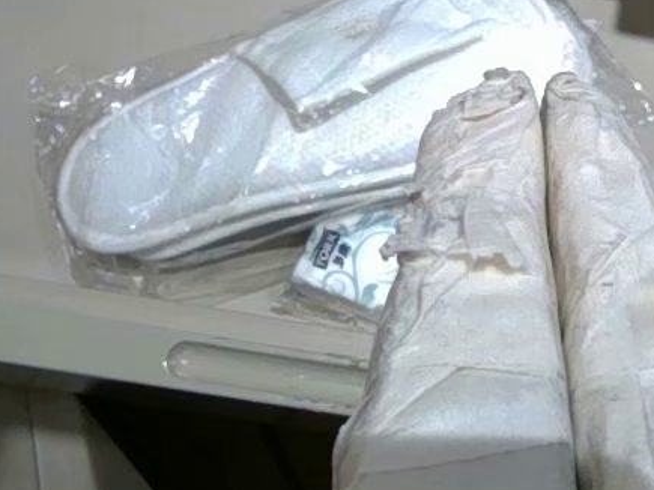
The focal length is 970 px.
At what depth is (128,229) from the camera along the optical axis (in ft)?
1.605

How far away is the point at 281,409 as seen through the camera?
34.3 cm

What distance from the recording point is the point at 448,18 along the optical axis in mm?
451

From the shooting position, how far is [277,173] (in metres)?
0.465

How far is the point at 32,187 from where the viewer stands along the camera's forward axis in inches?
21.08

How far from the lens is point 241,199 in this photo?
0.470m

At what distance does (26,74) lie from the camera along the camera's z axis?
0.550 m

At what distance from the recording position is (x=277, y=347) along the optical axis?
1.106 feet

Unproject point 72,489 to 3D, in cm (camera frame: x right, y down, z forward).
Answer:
(-15.3, 15.0, 63.7)

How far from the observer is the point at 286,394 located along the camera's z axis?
0.340 metres
